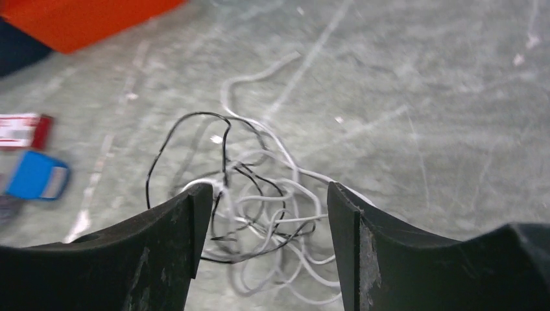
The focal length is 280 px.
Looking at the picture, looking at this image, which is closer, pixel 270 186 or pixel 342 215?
pixel 342 215

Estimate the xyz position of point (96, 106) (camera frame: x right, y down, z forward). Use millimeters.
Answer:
(-187, -49, 285)

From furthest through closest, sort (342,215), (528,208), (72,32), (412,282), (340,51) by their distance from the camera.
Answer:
(72,32) > (340,51) > (528,208) > (342,215) > (412,282)

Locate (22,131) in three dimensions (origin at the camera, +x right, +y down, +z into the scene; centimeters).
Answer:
(-26.4, -2.4, 28.5)

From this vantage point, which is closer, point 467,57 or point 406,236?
point 406,236

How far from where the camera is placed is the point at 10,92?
337mm

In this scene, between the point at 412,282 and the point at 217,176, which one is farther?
the point at 217,176

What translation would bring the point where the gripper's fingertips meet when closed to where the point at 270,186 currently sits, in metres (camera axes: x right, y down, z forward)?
(-0.001, 0.005, 0.055)

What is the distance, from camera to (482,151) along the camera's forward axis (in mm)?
170

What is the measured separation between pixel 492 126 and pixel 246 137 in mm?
166

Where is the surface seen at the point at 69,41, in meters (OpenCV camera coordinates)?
(-0.231, -0.124, 0.305)

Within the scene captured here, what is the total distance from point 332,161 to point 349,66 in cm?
7.5

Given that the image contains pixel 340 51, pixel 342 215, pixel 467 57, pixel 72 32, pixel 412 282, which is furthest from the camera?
pixel 72 32

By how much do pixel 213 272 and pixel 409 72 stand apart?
0.198m

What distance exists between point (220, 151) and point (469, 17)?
0.206 metres

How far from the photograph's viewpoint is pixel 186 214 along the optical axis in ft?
0.362

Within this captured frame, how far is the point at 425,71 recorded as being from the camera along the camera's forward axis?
194 mm

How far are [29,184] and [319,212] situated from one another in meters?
0.262

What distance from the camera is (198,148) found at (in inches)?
9.14

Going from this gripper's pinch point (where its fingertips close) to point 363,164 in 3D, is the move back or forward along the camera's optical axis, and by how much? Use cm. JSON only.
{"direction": "forward", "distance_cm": 4.0}

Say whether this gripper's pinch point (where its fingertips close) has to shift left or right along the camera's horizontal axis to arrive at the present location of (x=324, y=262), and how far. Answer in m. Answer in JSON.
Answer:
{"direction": "right", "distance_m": 0.034}

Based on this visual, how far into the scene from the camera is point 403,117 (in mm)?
190

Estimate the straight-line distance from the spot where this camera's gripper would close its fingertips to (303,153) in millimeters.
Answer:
62

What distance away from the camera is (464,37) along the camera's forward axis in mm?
193

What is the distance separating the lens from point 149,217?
0.095 m

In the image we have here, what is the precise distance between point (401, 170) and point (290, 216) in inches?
3.11

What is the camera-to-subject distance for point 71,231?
24.8cm
